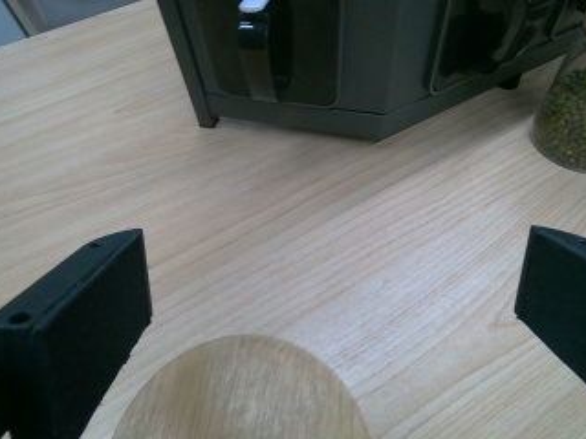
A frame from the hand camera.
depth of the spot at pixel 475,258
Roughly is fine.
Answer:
207 mm
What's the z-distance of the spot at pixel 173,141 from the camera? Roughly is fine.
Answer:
278 mm
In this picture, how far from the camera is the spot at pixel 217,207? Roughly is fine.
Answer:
239 mm
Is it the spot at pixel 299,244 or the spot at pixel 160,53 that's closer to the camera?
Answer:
the spot at pixel 299,244
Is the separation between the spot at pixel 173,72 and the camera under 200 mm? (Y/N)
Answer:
N
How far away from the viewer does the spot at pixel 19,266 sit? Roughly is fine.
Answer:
225 mm
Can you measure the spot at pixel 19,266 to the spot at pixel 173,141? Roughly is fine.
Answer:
121 mm
